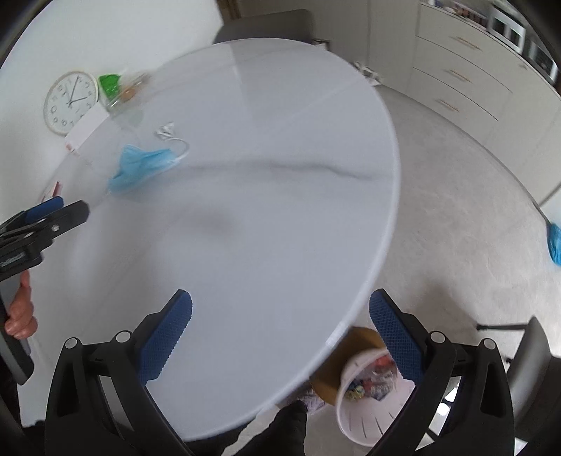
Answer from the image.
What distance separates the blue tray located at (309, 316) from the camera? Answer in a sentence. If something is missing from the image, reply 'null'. null
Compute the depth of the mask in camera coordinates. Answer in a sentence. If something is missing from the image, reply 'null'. The picture puts the mask at a depth of 285 millimetres.
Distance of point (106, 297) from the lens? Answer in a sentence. The distance between the lens and point (106, 297) is 239 millimetres.
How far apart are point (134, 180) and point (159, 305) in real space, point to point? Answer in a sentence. Between point (134, 180) and point (159, 305), the distance is 209 millimetres.
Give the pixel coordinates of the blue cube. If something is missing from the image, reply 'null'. null
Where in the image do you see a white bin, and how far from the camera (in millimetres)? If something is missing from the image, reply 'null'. (372, 393), 437 millimetres
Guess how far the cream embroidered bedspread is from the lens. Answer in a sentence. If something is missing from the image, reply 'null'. null
